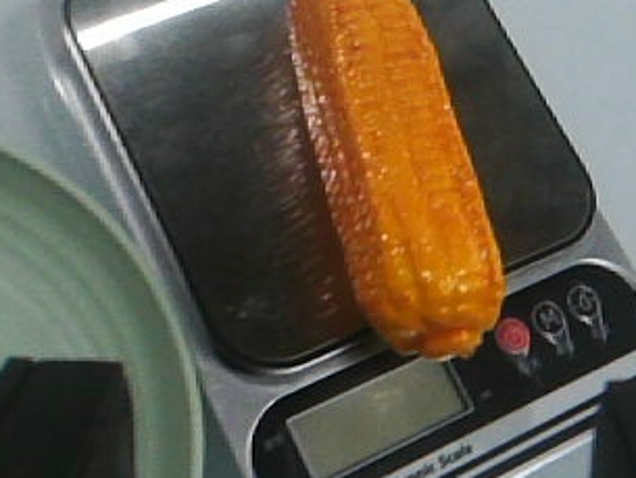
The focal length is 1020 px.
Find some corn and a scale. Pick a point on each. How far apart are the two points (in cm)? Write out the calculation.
Corn: at (393, 157), depth ≈ 27.4 cm
Scale: at (361, 443), depth ≈ 29.5 cm
Gap across the image ≈ 8.2 cm
Depth gap = 29.5 - 27.4 = 2.1 cm
Total distance = √(gap across the image² + depth gap²) = √(8.2² + 2.1²) = 8.5 cm
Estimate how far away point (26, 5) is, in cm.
34.8
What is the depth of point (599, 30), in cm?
41.3
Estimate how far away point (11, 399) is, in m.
0.101
